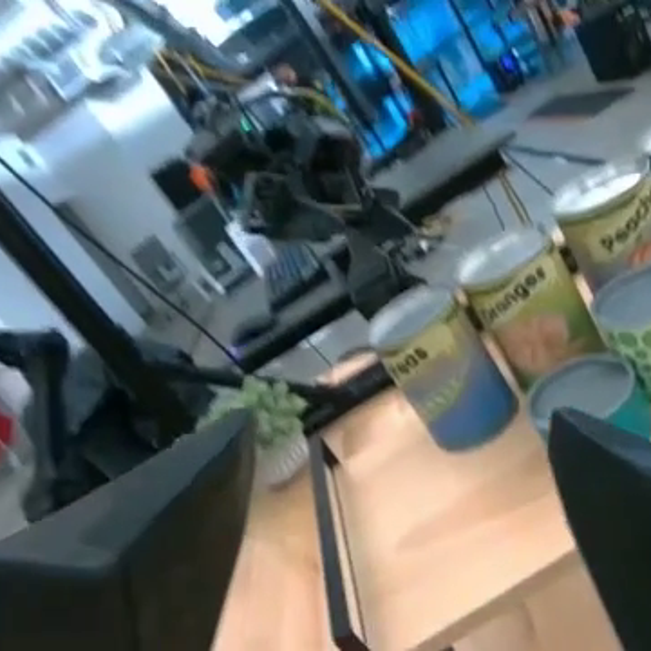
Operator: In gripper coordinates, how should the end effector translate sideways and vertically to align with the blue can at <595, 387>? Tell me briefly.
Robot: You'd move 125 millimeters to the right and 91 millimeters down.
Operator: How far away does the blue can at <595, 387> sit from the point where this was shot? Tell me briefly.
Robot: I'd say 330 millimeters.
